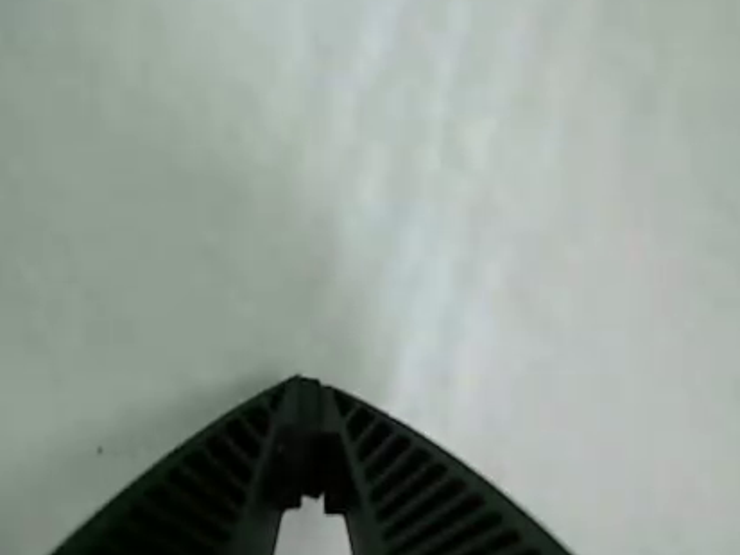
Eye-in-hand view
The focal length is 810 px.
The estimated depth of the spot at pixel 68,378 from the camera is 13.3 cm.
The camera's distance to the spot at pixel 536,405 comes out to 12.7 cm.
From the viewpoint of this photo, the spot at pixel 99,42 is 12.7 cm away.
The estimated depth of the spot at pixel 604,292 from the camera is 12.5 cm.
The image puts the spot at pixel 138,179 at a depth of 12.9 cm.
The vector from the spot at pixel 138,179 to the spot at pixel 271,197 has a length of 2.1 cm.
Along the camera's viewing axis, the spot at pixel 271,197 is 12.7 cm out.
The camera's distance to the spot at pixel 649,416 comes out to 12.6 cm.
